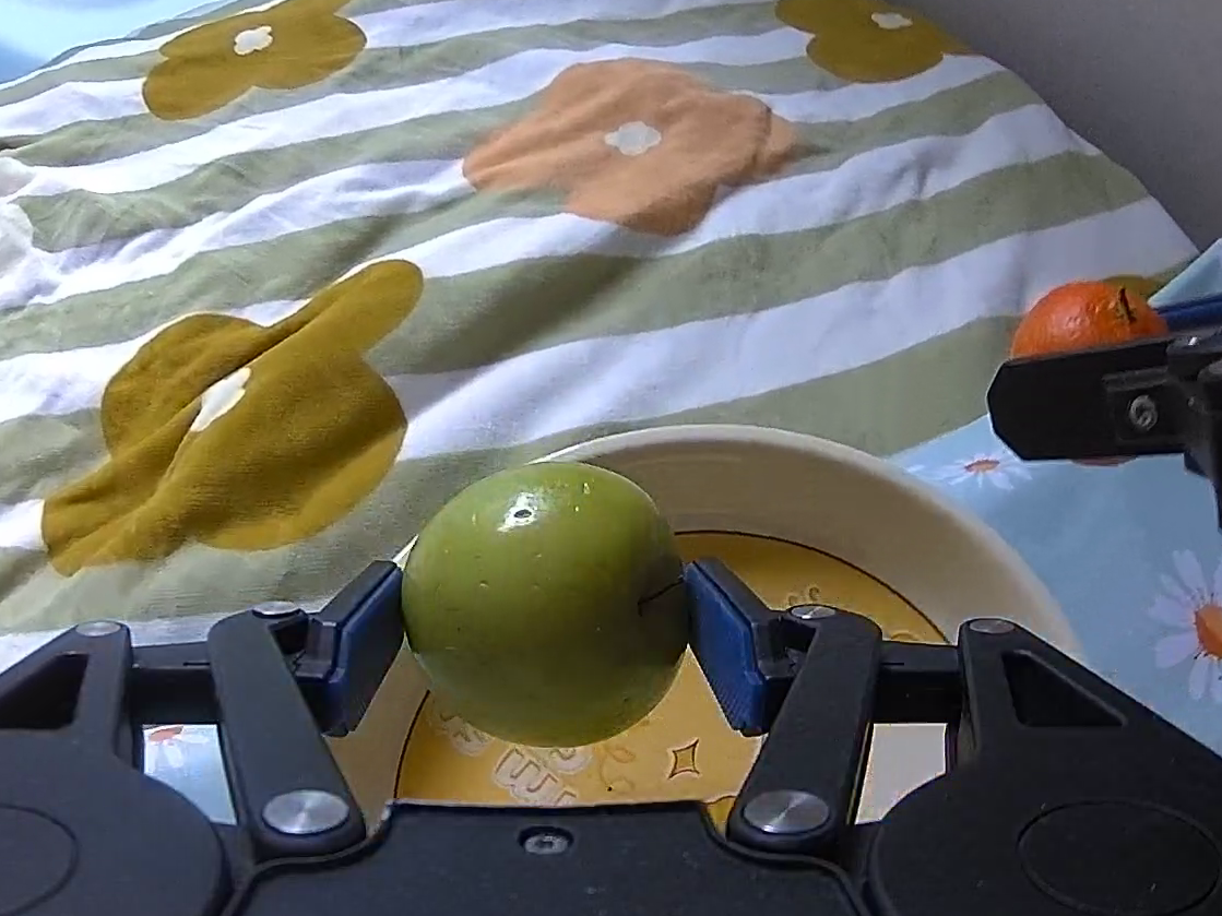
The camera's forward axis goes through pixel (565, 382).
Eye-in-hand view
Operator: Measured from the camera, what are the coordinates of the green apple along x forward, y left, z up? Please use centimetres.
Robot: (12.3, 0.0, -3.2)
